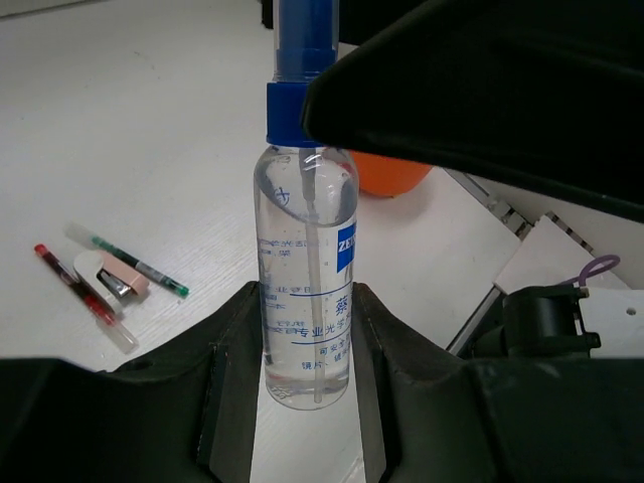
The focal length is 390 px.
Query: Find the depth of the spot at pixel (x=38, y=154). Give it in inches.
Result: ~17 in
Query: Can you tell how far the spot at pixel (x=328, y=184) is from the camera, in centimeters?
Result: ~11 cm
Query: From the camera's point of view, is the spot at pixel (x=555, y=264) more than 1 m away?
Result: no
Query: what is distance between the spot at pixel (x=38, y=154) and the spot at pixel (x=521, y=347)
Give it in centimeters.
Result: ~55 cm
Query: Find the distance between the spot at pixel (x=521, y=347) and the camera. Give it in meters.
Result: ~0.36 m
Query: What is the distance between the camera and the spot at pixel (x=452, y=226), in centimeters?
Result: ~57 cm
